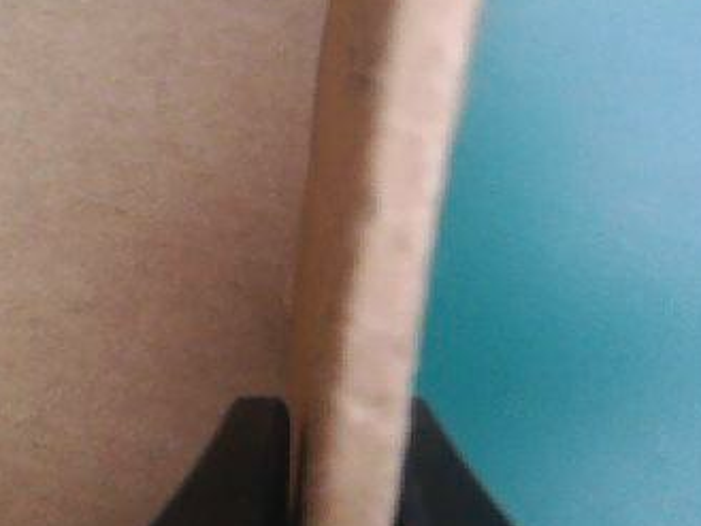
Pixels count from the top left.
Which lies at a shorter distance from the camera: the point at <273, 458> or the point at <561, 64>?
point at <273, 458>
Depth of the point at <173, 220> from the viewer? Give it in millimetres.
171
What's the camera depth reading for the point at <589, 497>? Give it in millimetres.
176
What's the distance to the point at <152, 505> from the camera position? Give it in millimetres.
179
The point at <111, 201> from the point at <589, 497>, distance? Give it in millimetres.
92
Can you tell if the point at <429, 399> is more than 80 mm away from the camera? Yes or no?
yes
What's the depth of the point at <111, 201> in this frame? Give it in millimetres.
171
